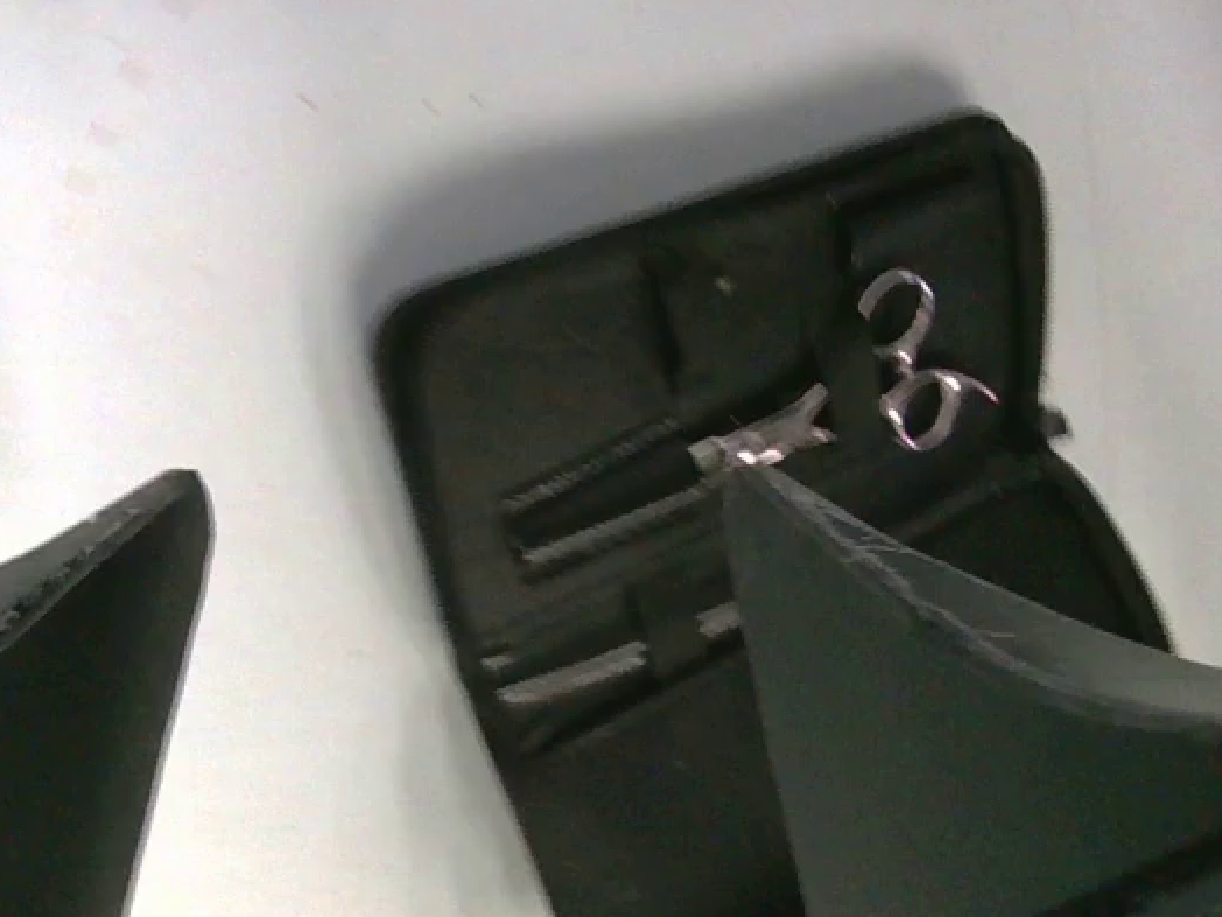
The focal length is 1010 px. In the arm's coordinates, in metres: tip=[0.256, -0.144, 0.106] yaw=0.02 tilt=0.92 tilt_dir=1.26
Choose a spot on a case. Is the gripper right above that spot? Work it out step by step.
Case: at (588, 355)
Spot straight below the gripper: (310, 442)
Error right in the picture ≈ 0.068 m
Error up in the picture ≈ 0.021 m
Picture right, in the arm's axes = (cos(yaw), sin(yaw)) = (cos(0.02), sin(0.02)) = (1.000, 0.020)
Picture up, in the arm's axes = (-sin(yaw), cos(yaw)) = (-0.020, 1.000)
Move = error right × picture right + error up × picture up = 0.068 × (1.000, 0.020) + 0.021 × (-0.020, 1.000) = (0.068, 0.022) m
Goal = tip + move = (0.256, -0.144) + (0.068, 0.022) = (0.324, -0.122) m
Length of the move = √(0.068² + 0.022²) = 0.071 m
Lined up (within 0.02 m)? 0.071 ≥ 0.02, so no
